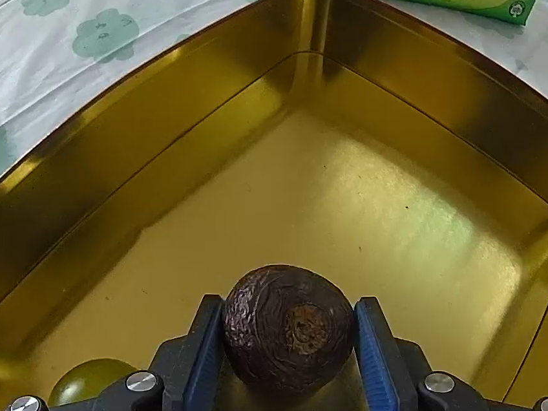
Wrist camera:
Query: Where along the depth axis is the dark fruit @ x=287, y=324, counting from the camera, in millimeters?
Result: Estimated at 105 millimeters.
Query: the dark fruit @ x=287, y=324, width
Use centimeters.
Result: I'd put it at 3.8 centimeters.
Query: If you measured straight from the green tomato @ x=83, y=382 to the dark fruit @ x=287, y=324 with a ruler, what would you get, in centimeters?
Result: The distance is about 6.2 centimeters.
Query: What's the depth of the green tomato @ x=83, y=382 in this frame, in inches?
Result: About 3.7 inches from the camera.
